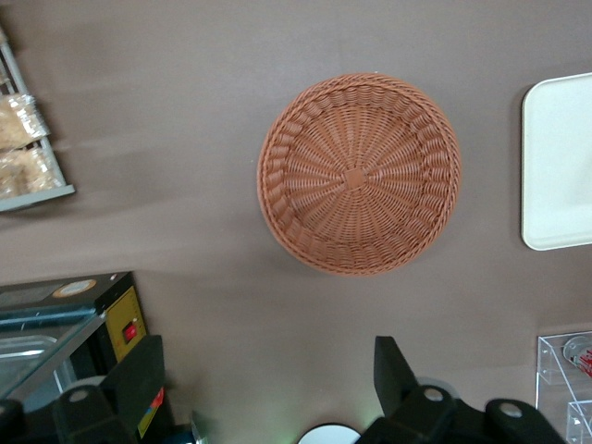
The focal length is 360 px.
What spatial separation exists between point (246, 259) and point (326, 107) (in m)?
0.278

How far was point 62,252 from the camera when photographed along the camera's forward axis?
2.027 feet

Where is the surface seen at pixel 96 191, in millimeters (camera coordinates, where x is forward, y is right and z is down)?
(589, -333, -59)

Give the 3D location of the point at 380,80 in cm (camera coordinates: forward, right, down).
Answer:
(47.8, 11.0, -19.6)

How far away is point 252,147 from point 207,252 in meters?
0.193

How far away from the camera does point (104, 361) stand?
0.526 metres

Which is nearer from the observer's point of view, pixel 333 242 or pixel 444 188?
pixel 444 188

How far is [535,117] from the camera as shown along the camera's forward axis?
0.540m

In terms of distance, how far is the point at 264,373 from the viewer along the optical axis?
67.3 centimetres

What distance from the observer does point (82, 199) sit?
59.3 cm

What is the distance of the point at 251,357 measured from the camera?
665 mm

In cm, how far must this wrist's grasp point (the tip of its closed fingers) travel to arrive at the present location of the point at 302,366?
54.6

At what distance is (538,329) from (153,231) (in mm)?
698

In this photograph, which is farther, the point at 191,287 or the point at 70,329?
the point at 191,287

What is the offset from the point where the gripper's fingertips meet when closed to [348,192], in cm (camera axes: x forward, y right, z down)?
(40.2, 9.0, -10.6)

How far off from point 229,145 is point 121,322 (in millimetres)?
329

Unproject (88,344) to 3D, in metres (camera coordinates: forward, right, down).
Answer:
(0.512, -0.302, 0.169)

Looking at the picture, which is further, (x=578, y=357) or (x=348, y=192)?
(x=578, y=357)

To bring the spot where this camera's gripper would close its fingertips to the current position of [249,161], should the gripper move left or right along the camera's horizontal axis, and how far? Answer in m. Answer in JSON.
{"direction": "left", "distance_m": 0.066}

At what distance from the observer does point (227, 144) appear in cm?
56.4

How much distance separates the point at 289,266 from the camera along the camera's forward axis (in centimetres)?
61.5

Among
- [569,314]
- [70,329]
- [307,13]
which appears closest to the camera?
[70,329]

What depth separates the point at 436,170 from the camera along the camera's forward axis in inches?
21.06

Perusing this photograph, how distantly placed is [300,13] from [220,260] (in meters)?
0.402

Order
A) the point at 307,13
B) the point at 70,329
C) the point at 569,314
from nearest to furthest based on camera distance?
the point at 70,329, the point at 307,13, the point at 569,314

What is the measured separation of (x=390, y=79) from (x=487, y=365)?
1.768ft

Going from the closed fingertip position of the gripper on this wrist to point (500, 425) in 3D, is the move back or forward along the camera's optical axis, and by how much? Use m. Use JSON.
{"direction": "back", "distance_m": 0.073}
